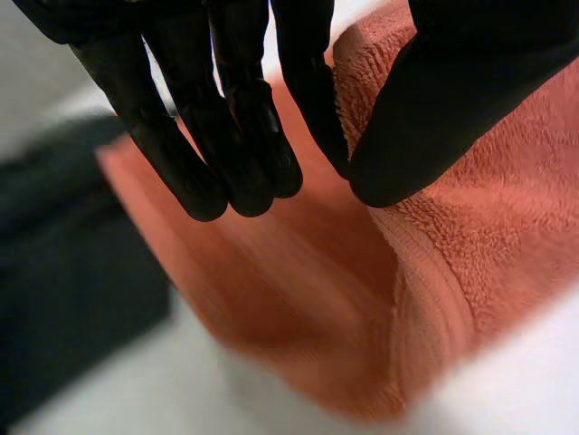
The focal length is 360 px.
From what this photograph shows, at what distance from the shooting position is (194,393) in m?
0.169

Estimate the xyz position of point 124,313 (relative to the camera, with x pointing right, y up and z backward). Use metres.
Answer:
(-0.093, -0.052, -0.198)

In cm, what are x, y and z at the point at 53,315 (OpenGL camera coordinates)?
(-13.6, -5.5, -20.3)

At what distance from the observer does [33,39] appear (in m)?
0.505

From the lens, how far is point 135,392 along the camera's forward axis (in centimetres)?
17.5

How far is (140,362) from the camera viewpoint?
183 mm

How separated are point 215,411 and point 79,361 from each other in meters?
0.083

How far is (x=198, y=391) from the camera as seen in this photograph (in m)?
0.169

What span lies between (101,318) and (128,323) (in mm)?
17

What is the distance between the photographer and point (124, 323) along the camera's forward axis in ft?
0.639

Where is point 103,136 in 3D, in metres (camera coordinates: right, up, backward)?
(-0.144, 0.065, -0.273)

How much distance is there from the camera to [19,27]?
491 mm

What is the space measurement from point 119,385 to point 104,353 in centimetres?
2.0

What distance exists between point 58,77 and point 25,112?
7.5 centimetres

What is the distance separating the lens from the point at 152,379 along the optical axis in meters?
0.177

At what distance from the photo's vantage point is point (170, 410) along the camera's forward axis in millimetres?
167
